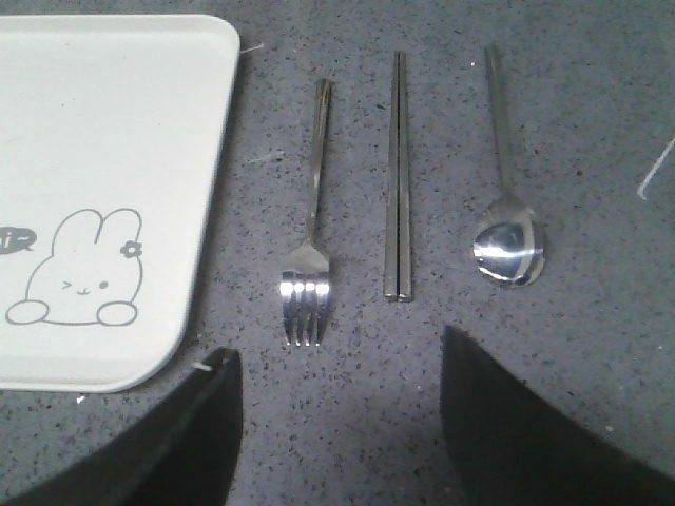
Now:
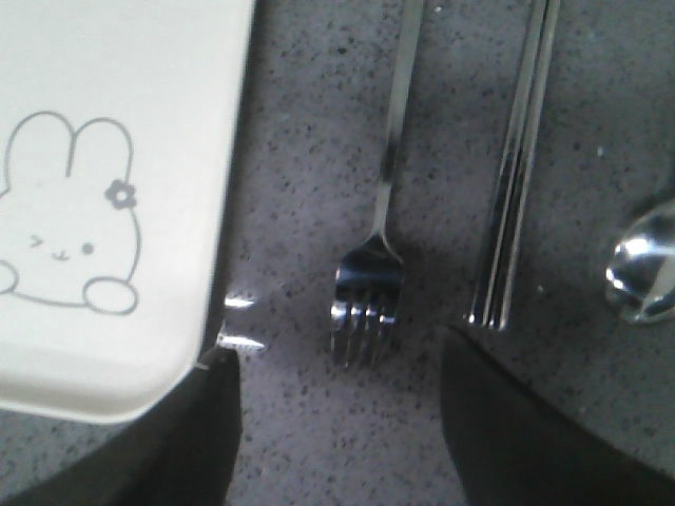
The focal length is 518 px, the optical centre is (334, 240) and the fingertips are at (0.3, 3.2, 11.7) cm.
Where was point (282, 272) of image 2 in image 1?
[245, 285]
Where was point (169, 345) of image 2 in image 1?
[158, 340]
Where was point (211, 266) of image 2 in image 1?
[191, 288]
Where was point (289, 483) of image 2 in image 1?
[257, 445]
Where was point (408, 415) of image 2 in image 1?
[351, 375]
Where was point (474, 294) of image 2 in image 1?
[386, 283]
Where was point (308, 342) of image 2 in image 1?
[267, 330]
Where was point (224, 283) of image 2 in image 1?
[201, 298]
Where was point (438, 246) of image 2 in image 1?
[356, 256]
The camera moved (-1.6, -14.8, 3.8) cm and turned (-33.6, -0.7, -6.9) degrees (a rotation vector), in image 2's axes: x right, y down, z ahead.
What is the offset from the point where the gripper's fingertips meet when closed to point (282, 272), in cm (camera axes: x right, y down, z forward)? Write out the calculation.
Same point in image 1: (245, 285)
Lens distortion: small
Corrected for the turn = (245, 285) rotated by (33.6, 0.7, 6.9) degrees = (255, -55)
Parallax in y = -55 − 272 = -327 px
Pixels from centre = -55 − 240 = -295 px
Depth = (focal length × move down − pixels from centre × move ahead) / parallax = (518 × (-14.8) − (-295) × 3.8) / (-327) = (-7666.4 − (-1121)) / (-327) = -6545.4 / (-327) = 20.0 cm
Right of the camera = (x − centre x) × depth / focal length = (282 − 334) × 20.0 / 518 = -2.0 cm
Down from the camera = (y − centre y) × depth / focal length = (272 − 240) × 20.0 / 518 = 1.2 cm
From the fingertips = (right, down, depth) − fingertips = (-2.0, 1.2, 20.0) − (0.3, 3.2, 11.7) = (-2.3, -2.0, 8.3) cm
Between the fingers? no
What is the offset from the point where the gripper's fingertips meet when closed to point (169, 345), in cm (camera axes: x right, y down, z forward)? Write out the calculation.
Same point in image 1: (158, 340)
Lens distortion: small
Corrected for the turn = (158, 340) rotated by (33.6, 0.7, 6.9) degrees = (160, 0)
Parallax in y = 0 − 345 = -345 px
Pixels from centre = 0 − 240 = -240 px
Depth = (focal length × move down − pixels from centre × move ahead) / parallax = (518 × (-14.8) − (-240) × 3.8) / (-345) = (-7666.4 − (-912)) / (-345) = -6754.4 / (-345) = 19.6 cm
Right of the camera = (x − centre x) × depth / focal length = (169 − 334) × 19.6 / 518 = -6.2 cm
Down from the camera = (y − centre y) × depth / focal length = (345 − 240) × 19.6 / 518 = 4.0 cm
From the fingertips = (right, down, depth) − fingertips = (-6.2, 4.0, 19.6) − (0.3, 3.2, 11.7) = (-6.5, 0.8, 7.9) cm
Between the fingers? no
